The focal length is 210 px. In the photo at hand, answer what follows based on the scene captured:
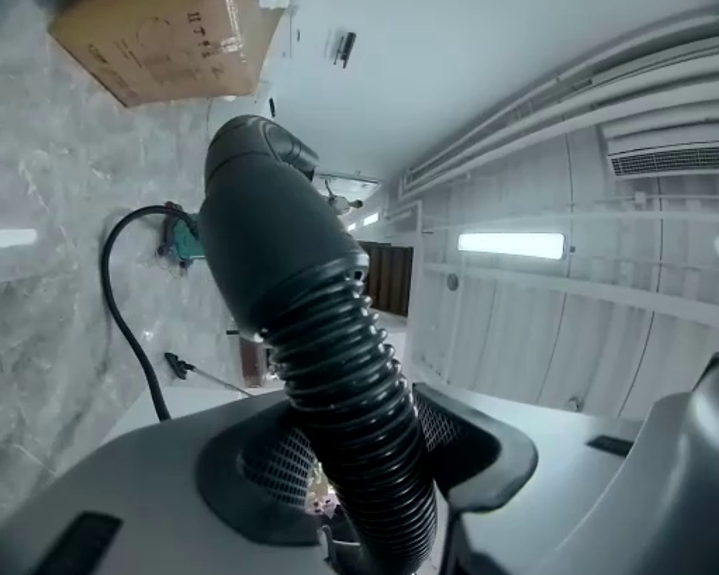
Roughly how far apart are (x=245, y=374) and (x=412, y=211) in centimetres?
368.8

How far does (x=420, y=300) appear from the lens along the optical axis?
3.30 meters

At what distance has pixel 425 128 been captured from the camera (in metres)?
2.08

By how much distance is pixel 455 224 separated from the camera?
268.7cm

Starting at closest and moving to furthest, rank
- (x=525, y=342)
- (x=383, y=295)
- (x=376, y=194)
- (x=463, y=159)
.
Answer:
(x=525, y=342) → (x=463, y=159) → (x=383, y=295) → (x=376, y=194)

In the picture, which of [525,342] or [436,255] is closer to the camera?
[525,342]

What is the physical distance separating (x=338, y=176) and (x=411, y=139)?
1745 mm

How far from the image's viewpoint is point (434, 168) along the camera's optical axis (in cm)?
272.3

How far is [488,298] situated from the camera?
7.096ft

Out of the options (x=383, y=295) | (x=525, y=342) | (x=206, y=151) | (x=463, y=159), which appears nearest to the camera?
(x=206, y=151)

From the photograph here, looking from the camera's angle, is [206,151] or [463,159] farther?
[463,159]

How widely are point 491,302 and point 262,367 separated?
3.24 metres

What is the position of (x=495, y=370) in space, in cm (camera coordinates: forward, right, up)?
(200.7, 148.8, -92.1)

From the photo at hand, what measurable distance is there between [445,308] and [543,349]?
5.079ft

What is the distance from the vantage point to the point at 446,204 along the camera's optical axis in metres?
2.88

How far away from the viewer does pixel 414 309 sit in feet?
11.09

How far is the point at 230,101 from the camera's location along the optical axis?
1.25 metres

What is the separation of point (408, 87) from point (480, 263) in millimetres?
1989

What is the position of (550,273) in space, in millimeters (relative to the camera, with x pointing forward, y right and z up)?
(1449, 1643, 114)

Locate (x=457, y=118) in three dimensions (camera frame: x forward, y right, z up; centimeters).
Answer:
(179.0, 105.0, 182.1)

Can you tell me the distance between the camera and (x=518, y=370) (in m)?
1.73

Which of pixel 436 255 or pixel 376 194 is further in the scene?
pixel 376 194

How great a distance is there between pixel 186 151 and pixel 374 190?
384.6 centimetres
